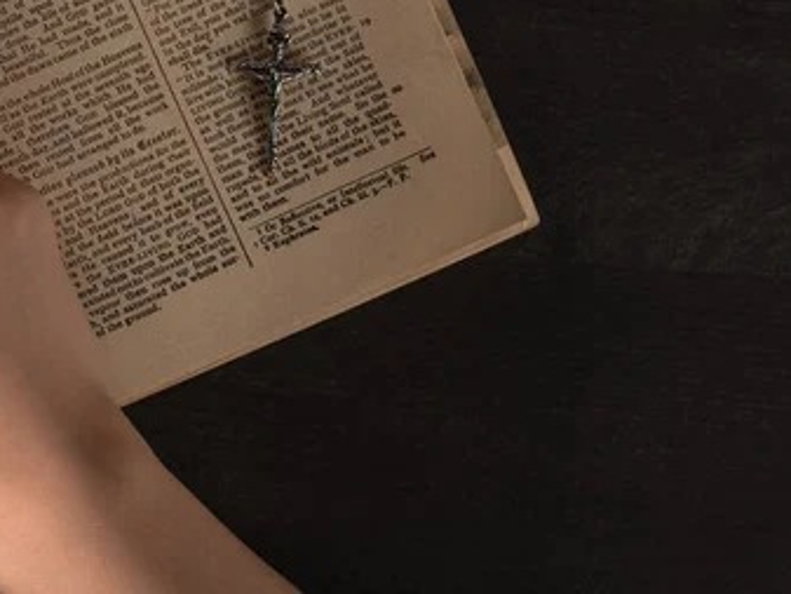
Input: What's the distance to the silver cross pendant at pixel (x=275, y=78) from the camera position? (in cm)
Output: About 53.0 cm.
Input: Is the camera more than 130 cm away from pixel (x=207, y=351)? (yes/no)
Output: No.
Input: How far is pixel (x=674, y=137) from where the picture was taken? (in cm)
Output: About 54.8 cm.
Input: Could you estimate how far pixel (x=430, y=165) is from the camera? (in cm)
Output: About 53.7 cm.
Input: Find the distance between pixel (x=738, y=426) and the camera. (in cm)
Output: About 54.6 cm.
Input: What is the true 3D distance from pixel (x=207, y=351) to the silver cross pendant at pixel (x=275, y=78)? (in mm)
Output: About 79 mm.
